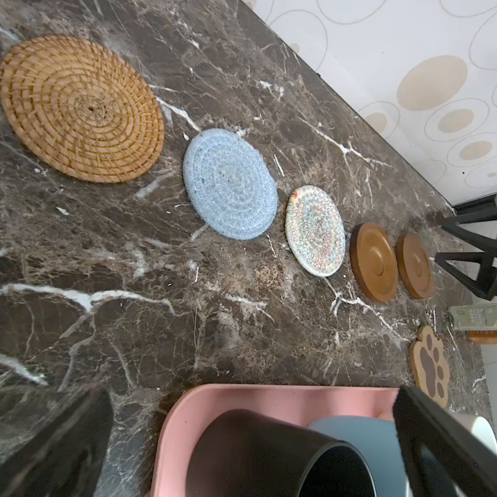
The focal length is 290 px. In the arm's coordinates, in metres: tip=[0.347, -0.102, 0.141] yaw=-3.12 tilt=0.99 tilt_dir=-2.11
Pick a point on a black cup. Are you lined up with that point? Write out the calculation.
Black cup: pixel (255, 455)
Spot straight below the gripper: (125, 377)
Gap right in the image ≈ 0.060 m
Gap up in the image ≈ -0.039 m
Image right, in the arm's axes = (cos(yaw), sin(yaw)) = (cos(-3.12), sin(-3.12)) = (-1.000, -0.022)
Image up, in the arm's axes = (-sin(yaw), cos(yaw)) = (0.022, -1.000)
Move = gap right × image right + gap up × image up = 0.060 × (-1.000, -0.022) + (-0.039) × (0.022, -1.000) = (-0.061, 0.038) m
Target = tip + move = (0.347, -0.102) + (-0.061, 0.038) = (0.286, -0.064) m
Distance to move = √((-0.061)² + 0.038²) = 0.072 m
Lined up (within 0.02 m)? 0.072 ≥ 0.02, so no
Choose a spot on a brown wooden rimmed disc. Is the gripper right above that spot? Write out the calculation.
Brown wooden rimmed disc: pixel (372, 250)
Spot straight below the gripper: (125, 377)
Gap right in the image ≈ 0.323 m
Gap up in the image ≈ 0.139 m
Image right, in the arm's axes = (cos(yaw), sin(yaw)) = (cos(-3.12), sin(-3.12)) = (-1.000, -0.022)
Image up, in the arm's axes = (-sin(yaw), cos(yaw)) = (0.022, -1.000)
Move = gap right × image right + gap up × image up = 0.323 × (-1.000, -0.022) + 0.139 × (0.022, -1.000) = (-0.320, -0.146) m
Target = tip + move = (0.347, -0.102) + (-0.320, -0.146) = (0.027, -0.248) m
Distance to move = √((-0.320)² + (-0.146)²) = 0.352 m
Lined up (within 0.02 m)? 0.352 ≥ 0.02, so no
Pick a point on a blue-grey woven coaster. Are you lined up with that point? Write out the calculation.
Blue-grey woven coaster: pixel (227, 179)
Spot straight below the gripper: (125, 377)
Gap right in the image ≈ 0.069 m
Gap up in the image ≈ 0.159 m
Image right, in the arm's axes = (cos(yaw), sin(yaw)) = (cos(-3.12), sin(-3.12)) = (-1.000, -0.022)
Image up, in the arm's axes = (-sin(yaw), cos(yaw)) = (0.022, -1.000)
Move = gap right × image right + gap up × image up = 0.069 × (-1.000, -0.022) + 0.159 × (0.022, -1.000) = (-0.066, -0.161) m
Target = tip + move = (0.347, -0.102) + (-0.066, -0.161) = (0.281, -0.263) m
Distance to move = √((-0.066)² + (-0.161)²) = 0.174 m
Lined up (within 0.02 m)? 0.174 ≥ 0.02, so no
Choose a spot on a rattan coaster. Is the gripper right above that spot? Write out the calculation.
Rattan coaster: pixel (79, 104)
Spot straight below the gripper: (125, 377)
Gap right in the image ≈ -0.056 m
Gap up in the image ≈ 0.172 m
Image right, in the arm's axes = (cos(yaw), sin(yaw)) = (cos(-3.12), sin(-3.12)) = (-1.000, -0.022)
Image up, in the arm's axes = (-sin(yaw), cos(yaw)) = (0.022, -1.000)
Move = gap right × image right + gap up × image up = -0.056 × (-1.000, -0.022) + 0.172 × (0.022, -1.000) = (0.060, -0.171) m
Target = tip + move = (0.347, -0.102) + (0.060, -0.171) = (0.407, -0.273) m
Distance to move = √(0.060² + (-0.171)²) = 0.181 m
Lined up (within 0.02 m)? 0.181 ≥ 0.02, so no
